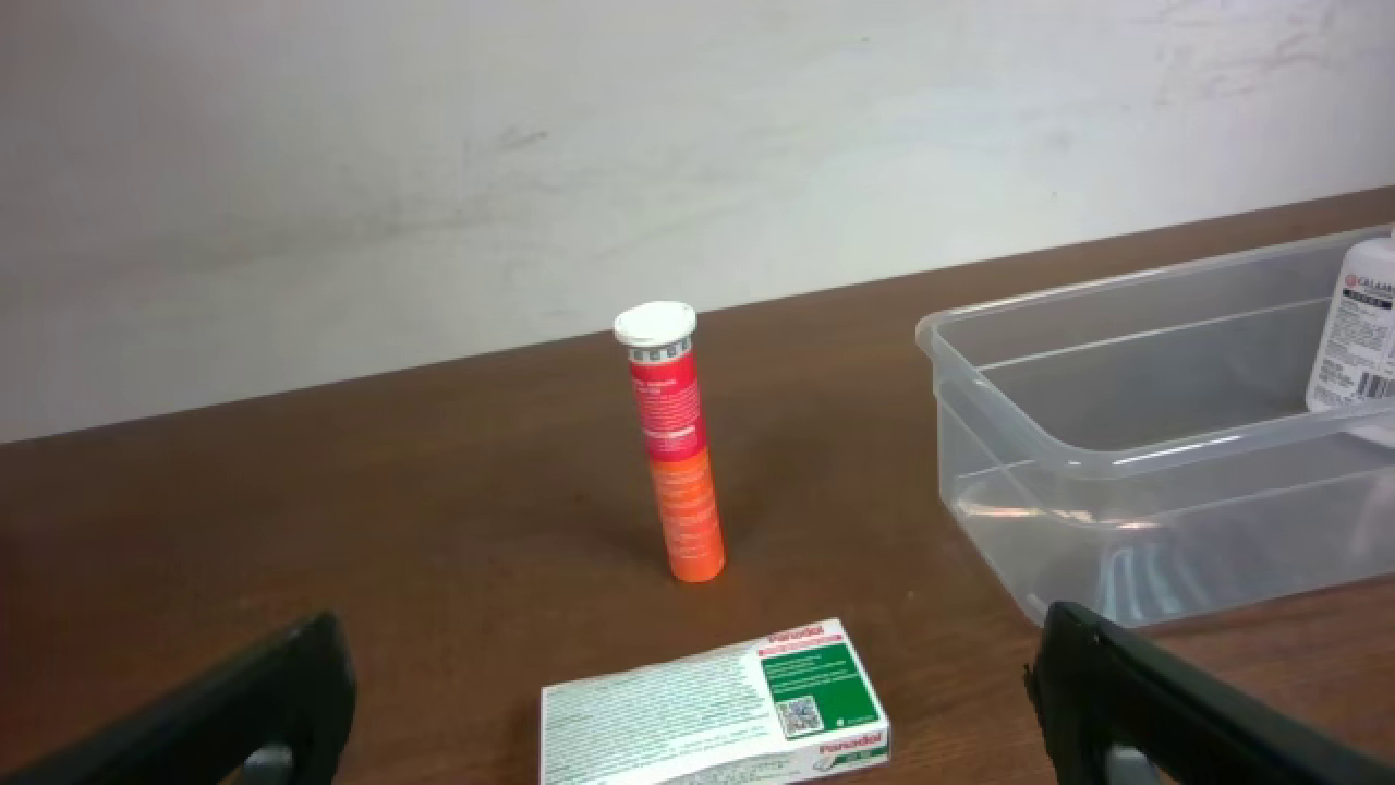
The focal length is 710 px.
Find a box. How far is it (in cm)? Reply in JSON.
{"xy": [1160, 498], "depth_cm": 24.2}
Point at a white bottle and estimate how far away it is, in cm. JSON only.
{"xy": [1354, 369], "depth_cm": 35.7}
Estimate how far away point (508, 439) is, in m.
0.50
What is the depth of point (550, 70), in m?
0.54
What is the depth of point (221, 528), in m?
0.45
